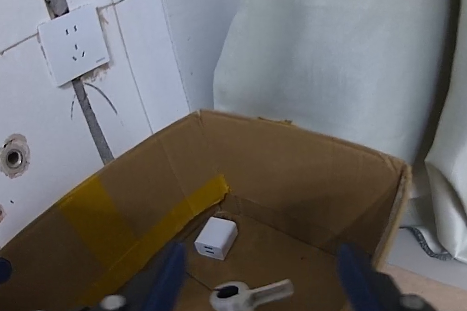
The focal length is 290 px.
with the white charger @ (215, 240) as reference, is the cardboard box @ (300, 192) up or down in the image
up

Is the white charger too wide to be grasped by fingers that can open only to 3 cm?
yes

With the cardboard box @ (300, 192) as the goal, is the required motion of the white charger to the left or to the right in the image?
right

